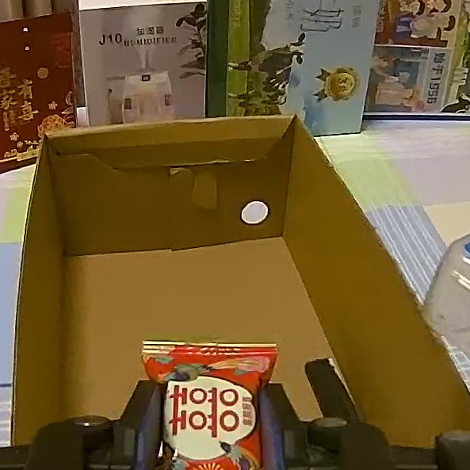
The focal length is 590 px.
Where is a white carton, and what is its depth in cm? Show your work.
Location: (142, 26)
Endpoints: (80, 53), (205, 44)
Apparent size = sqrt((205 - 80)^2 + (53 - 44)^2) = 125 px
Actual size ≈ 13.3 cm
Depth = focal length * actual size / apparent size = 590 * 13.3 / 125 = 62.8 cm
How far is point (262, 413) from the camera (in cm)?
13.8
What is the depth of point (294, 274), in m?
0.520
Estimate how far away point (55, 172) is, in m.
0.475
